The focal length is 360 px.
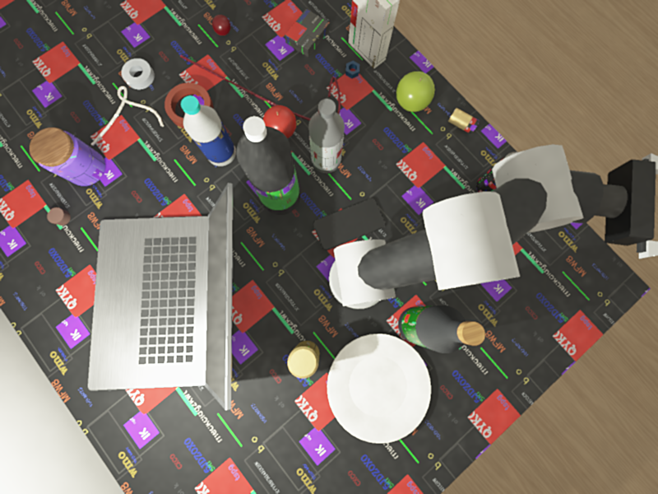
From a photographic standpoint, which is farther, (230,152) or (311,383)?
(230,152)

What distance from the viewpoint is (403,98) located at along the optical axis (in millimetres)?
797

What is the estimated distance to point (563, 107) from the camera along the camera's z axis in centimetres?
169.1

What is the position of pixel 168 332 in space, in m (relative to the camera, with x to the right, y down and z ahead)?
(-0.334, 0.177, 0.740)

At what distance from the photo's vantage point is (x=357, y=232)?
78.7 cm

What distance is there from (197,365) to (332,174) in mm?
502

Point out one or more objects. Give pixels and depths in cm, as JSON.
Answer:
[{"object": "plate", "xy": [378, 388], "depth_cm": 73.4}, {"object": "can", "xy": [303, 359], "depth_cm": 61.7}, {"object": "bottle", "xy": [269, 166], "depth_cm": 55.8}]

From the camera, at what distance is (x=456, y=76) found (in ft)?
5.62

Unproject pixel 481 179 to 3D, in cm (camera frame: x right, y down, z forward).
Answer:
(33.7, -14.8, 78.8)

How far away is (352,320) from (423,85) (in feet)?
1.75

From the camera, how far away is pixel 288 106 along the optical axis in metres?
0.85

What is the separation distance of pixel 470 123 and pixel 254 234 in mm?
548

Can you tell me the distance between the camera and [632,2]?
5.899 feet

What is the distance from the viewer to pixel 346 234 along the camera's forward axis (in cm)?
78.6

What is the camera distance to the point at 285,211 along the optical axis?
77.9 cm

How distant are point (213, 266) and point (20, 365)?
42.9 centimetres

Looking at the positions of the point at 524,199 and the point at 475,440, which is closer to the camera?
the point at 524,199

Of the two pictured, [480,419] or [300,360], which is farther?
[480,419]
